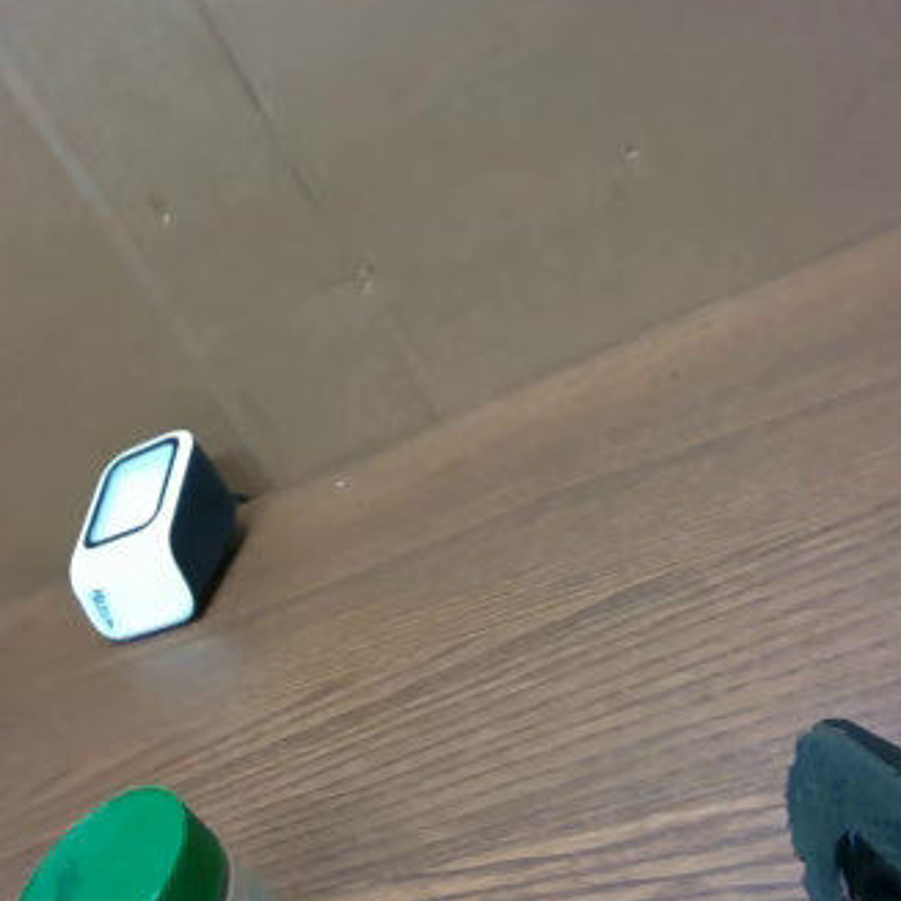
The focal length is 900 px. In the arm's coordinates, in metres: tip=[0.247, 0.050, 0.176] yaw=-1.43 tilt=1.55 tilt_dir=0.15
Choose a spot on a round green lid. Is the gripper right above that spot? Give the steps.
Round green lid: pixel (133, 874)
Spot straight below the gripper: below the image
Gap right in the image ≈ -0.143 m
Gap up in the image ≈ 0.115 m
Image right, in the arm's axes = (cos(yaw), sin(yaw)) = (cos(-1.43), sin(-1.43)) = (0.140, -0.990)
Image up, in the arm's axes = (-sin(yaw), cos(yaw)) = (0.990, 0.140)
Move = gap right × image right + gap up × image up = -0.143 × (0.140, -0.990) + 0.115 × (0.990, 0.140) = (0.094, 0.158) m
Target = tip + move = (0.247, 0.050) + (0.094, 0.158) = (0.341, 0.208) m
Length of the move = √(0.094² + 0.158²) = 0.184 m
Lined up (within 0.02 m)? 0.184 ≥ 0.02, so no
